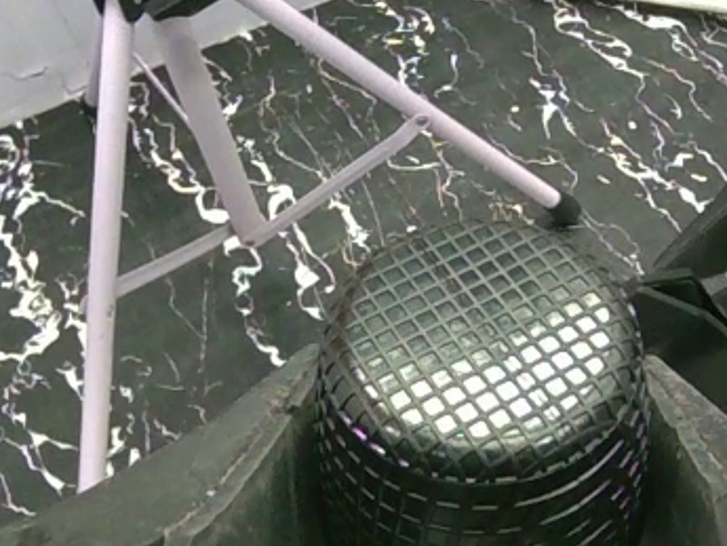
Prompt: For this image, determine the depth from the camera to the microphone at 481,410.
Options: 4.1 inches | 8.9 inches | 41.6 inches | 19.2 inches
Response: 4.1 inches

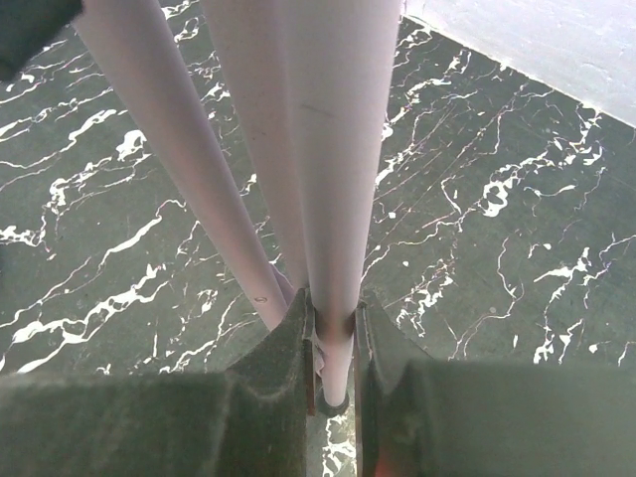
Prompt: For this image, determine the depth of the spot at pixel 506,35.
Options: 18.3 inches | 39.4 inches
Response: 18.3 inches

